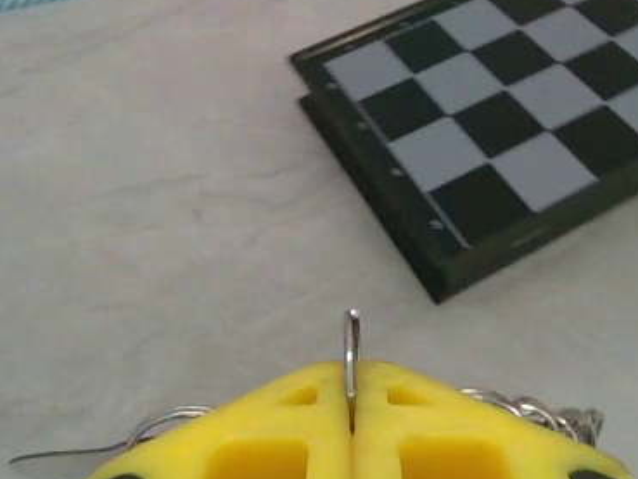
Q: For the chessboard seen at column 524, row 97, what's the left/right correction for the gripper in inches? No need to be exact.
A: Estimate: 4 in to the right.
Q: I want to know how far the chessboard is from the camera. [inches] No need to be exact.
A: The camera is 16 in from the chessboard.
